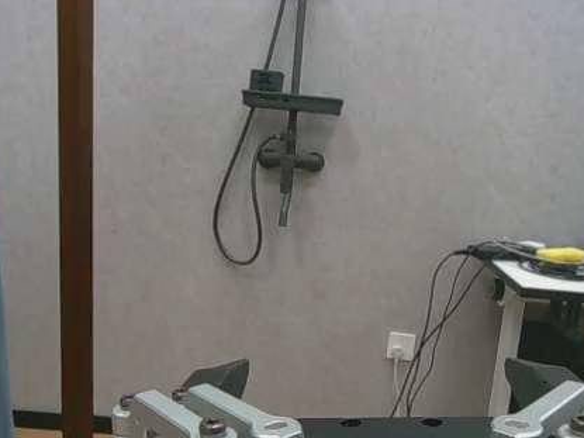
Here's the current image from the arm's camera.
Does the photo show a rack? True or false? True
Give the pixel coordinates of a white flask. No white flask in this image
